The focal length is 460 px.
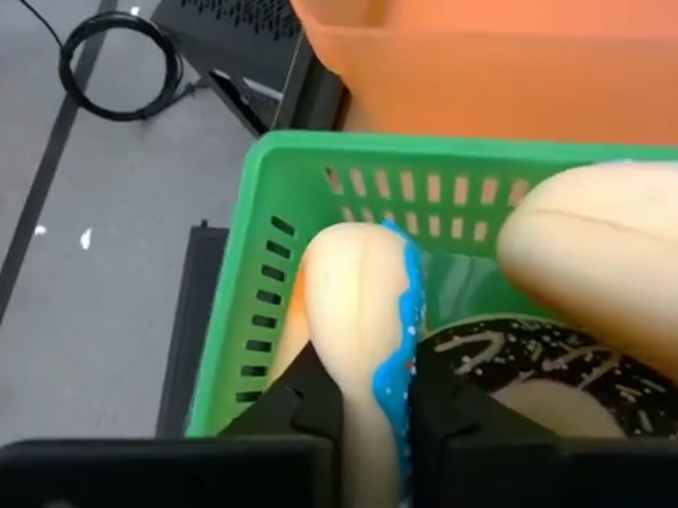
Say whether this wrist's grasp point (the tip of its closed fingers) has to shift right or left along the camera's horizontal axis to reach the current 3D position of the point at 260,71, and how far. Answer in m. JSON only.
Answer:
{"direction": "left", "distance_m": 0.099}

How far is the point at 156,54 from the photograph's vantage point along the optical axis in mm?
1272

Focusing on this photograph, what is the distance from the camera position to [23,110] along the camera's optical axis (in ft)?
4.46

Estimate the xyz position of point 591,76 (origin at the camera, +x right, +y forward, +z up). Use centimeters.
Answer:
(6.0, 11.3, 4.2)

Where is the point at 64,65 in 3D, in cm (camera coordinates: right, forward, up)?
(-64.6, 103.3, 44.4)

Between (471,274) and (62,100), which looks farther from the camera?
(62,100)

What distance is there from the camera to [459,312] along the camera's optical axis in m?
0.15

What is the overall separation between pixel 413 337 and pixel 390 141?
52mm

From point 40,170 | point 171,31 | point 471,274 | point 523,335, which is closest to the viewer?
point 523,335

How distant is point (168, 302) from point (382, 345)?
1130 mm

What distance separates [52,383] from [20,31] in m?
1.16

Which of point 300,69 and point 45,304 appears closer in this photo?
point 300,69

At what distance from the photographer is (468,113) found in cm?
13.9

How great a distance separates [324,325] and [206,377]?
41mm

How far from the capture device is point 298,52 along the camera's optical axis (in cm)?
16.8

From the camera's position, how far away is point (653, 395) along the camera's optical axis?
0.10 metres

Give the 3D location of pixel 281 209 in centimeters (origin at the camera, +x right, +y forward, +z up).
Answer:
(-1.6, 12.6, 1.2)

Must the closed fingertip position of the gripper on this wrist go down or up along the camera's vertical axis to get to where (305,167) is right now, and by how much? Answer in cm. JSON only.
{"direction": "up", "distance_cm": 4.4}

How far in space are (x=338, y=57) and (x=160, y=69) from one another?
1.32 metres

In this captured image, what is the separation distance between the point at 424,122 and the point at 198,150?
1.14 meters

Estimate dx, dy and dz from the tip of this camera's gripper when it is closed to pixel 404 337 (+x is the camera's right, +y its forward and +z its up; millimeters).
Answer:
(8, -28, 5)

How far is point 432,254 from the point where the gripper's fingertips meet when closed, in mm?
56

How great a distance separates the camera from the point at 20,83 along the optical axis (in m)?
1.39

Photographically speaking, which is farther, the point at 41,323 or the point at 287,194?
the point at 41,323

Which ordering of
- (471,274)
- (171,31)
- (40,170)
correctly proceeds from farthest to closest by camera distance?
(40,170)
(171,31)
(471,274)

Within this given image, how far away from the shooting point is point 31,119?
1346mm

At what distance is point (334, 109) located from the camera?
16.4 cm
